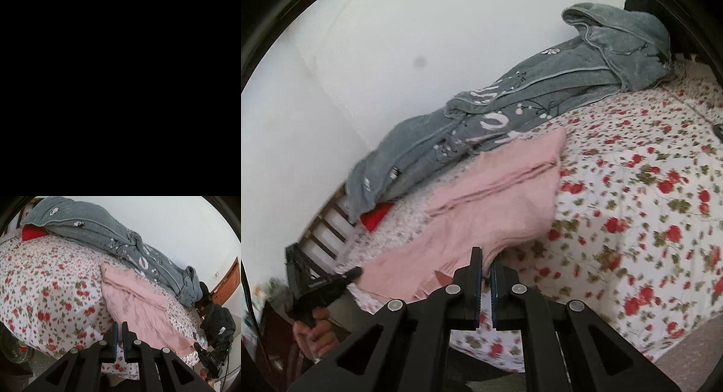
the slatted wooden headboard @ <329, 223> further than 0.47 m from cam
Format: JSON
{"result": true}
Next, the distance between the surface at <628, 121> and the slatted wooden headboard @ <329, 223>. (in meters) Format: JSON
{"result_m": 1.440}
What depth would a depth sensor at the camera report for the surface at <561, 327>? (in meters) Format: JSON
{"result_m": 0.063}
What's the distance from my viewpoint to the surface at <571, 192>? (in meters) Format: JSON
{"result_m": 0.258}
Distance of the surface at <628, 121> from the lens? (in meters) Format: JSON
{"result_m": 0.283}
